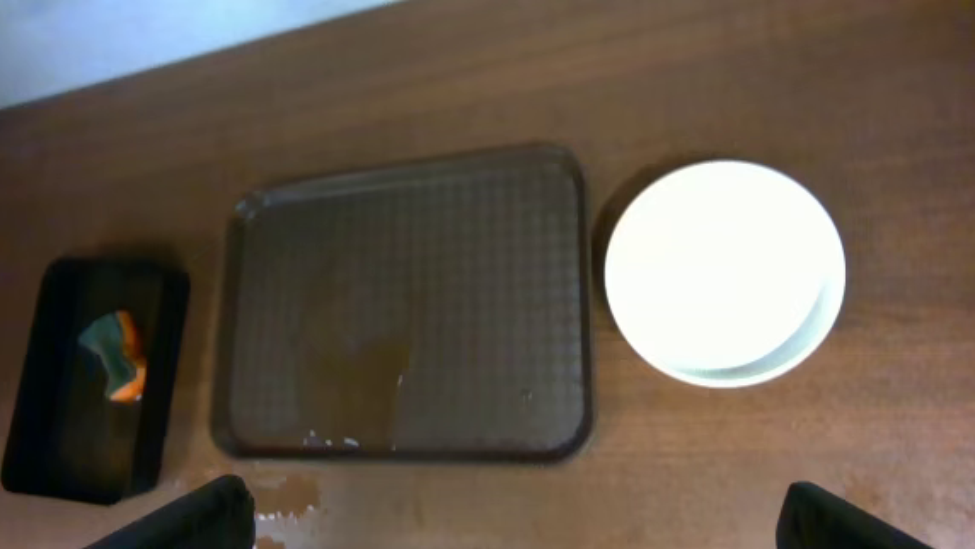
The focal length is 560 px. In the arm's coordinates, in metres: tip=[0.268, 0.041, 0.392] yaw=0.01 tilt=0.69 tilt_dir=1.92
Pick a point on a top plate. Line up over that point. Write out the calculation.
Top plate: pixel (723, 270)
Where the gripper would land: (639, 442)
Gap right in the picture ≈ 0.076 m
Gap up in the picture ≈ 0.144 m
Picture right, in the arm's axes = (cos(yaw), sin(yaw)) = (cos(0.01), sin(0.01)) = (1.000, 0.010)
Picture up, in the arm's axes = (-sin(yaw), cos(yaw)) = (-0.010, 1.000)
Move = gap right · picture right + gap up · picture up = 0.076 · (1.000, 0.010) + 0.144 · (-0.010, 1.000) = (0.075, 0.145) m
Target = tip + move = (0.268, 0.041) + (0.075, 0.145) = (0.343, 0.186) m
Length of the move = √(0.075² + 0.145²) = 0.163 m
Lined up before the move (within 0.02 m)? 0.163 ≥ 0.02, so no
